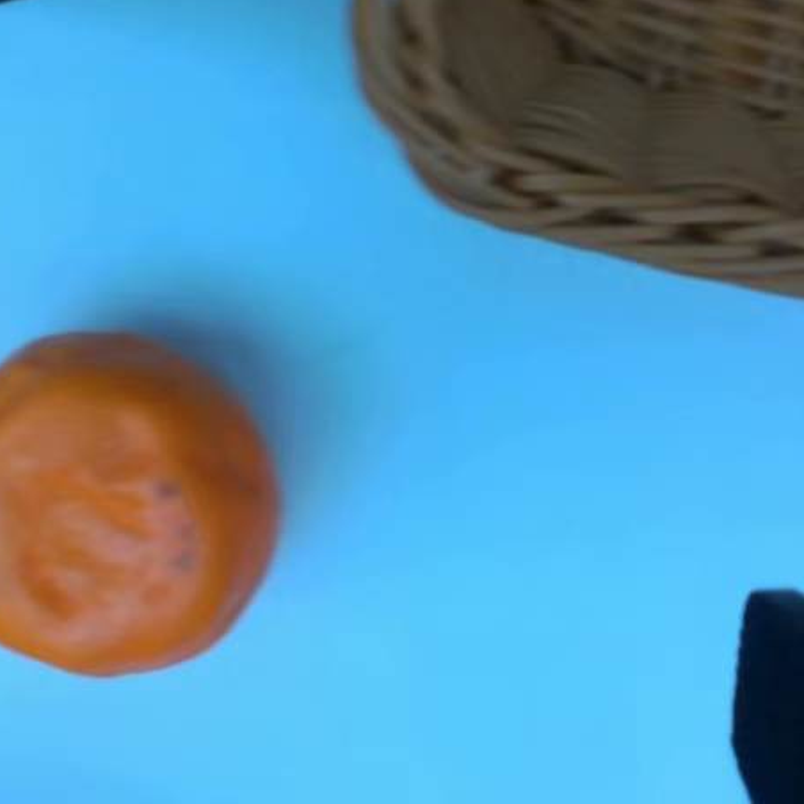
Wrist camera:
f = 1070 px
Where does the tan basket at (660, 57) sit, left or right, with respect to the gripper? right
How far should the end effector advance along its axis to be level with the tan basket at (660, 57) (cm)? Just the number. 14.3
